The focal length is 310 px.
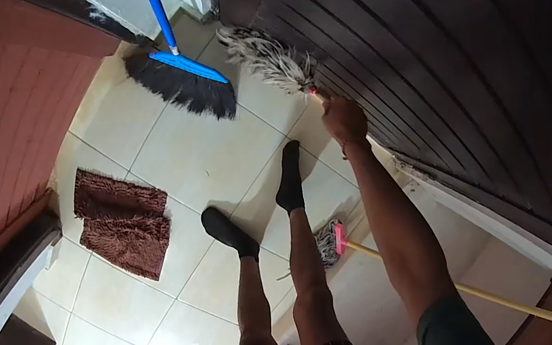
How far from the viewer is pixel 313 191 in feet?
5.02

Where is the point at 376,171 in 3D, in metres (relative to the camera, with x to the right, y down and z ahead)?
(0.157, -0.003, 0.460)

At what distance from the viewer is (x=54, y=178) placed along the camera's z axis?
36.36 inches

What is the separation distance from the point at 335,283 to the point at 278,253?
270mm

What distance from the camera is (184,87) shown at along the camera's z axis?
917 millimetres

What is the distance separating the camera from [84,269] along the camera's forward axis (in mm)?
1037

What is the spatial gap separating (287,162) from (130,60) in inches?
24.99

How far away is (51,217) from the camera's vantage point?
0.91 m

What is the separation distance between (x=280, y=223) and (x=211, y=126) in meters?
0.44

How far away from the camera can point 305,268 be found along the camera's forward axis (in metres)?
0.79

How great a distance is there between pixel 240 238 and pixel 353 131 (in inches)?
27.83

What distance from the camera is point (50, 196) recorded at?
88.8 cm

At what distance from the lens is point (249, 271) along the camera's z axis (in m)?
0.97

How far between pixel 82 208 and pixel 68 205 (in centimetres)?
8.9

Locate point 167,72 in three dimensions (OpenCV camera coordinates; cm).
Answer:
(-34.7, -31.7, 88.7)

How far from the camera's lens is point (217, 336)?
1.26 meters

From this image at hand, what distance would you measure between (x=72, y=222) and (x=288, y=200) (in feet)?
2.77

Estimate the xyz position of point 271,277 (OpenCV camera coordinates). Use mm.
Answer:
(-23, 438, 1219)
